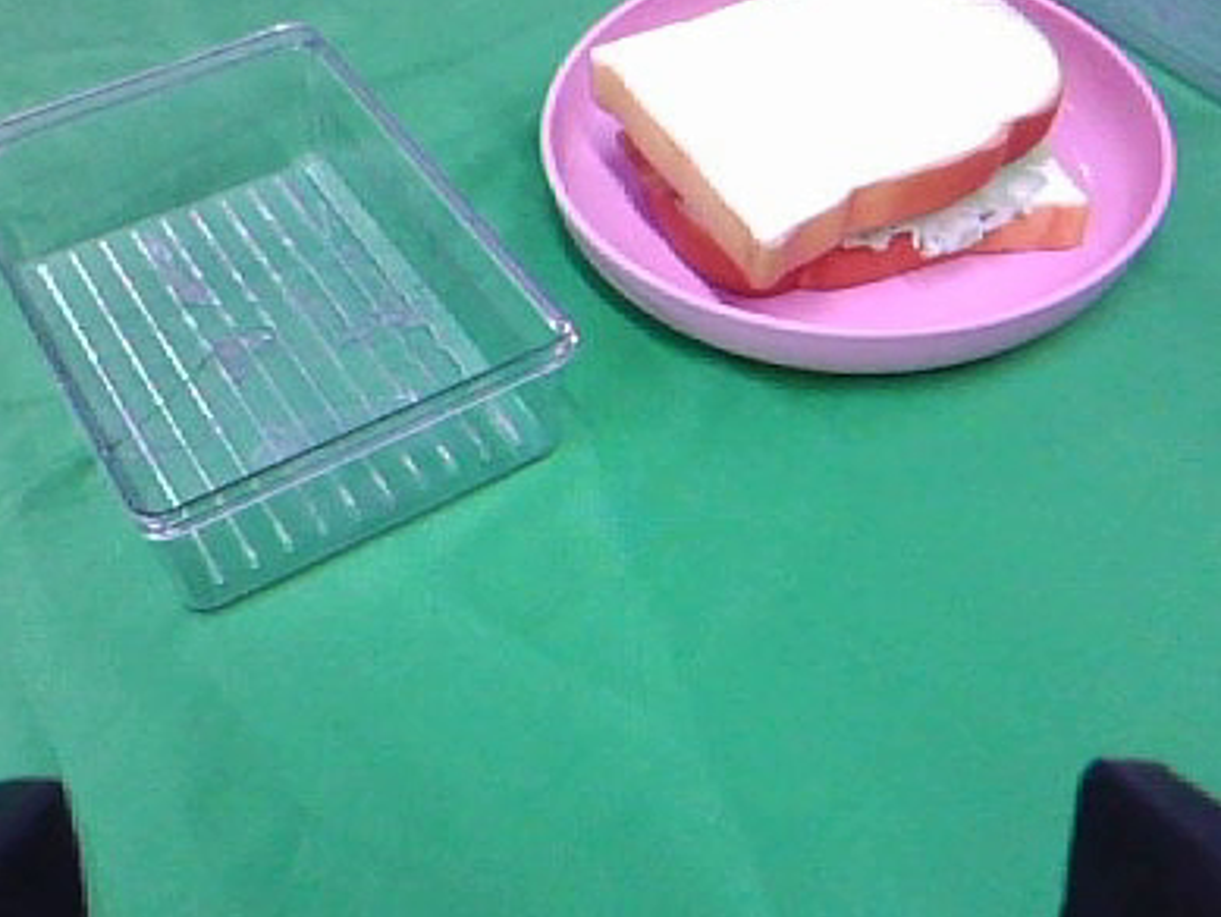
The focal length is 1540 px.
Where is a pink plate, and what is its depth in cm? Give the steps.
Location: (968, 306)
Edge pixels: (544, 160), (1172, 160)
Apparent size = 1172 − 544 = 628 px
True size ≈ 20.7 cm
Depth = focal length × true size ÷ apparent size = 1540 × 20.7 ÷ 628 = 50.8 cm
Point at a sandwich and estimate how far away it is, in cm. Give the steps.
Location: (836, 130)
Edge pixels: (628, 167), (1061, 89)
Apparent size = √((1061 − 628)² + (167 − 89)²) = 440 px
True size ≈ 14.2 cm
Depth = focal length × true size ÷ apparent size = 1540 × 14.2 ÷ 440 = 49.7 cm
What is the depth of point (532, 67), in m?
0.606
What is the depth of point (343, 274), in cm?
53.0
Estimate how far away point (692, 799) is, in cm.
39.8
